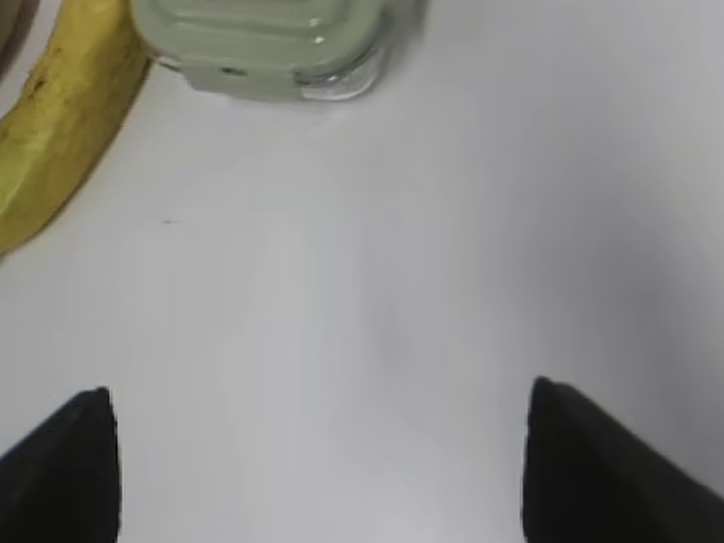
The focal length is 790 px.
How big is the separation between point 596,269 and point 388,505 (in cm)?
11.6

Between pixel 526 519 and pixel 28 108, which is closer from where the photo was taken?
pixel 526 519

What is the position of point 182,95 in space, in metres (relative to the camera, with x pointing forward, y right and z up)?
(0.351, -0.080, 0.079)

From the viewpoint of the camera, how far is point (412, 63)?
33.2 centimetres

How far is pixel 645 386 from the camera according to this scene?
28.4 centimetres

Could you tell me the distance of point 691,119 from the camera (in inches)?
11.95

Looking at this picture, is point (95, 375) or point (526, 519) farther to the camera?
point (95, 375)

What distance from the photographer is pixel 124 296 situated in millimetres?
334

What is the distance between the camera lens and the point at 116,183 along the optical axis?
347 mm

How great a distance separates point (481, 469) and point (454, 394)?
29 millimetres

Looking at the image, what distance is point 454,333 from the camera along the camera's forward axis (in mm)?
302

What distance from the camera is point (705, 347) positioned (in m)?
0.283

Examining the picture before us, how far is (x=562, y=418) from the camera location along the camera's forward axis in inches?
4.15

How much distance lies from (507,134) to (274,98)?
0.093 meters

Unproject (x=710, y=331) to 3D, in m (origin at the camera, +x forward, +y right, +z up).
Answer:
(0.284, 0.122, -0.021)

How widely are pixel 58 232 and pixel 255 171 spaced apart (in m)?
0.094

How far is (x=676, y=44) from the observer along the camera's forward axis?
31.2cm

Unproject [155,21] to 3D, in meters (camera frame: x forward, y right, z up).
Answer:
(0.296, -0.078, 0.094)

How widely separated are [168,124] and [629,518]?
0.989 ft

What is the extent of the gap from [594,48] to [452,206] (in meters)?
0.083
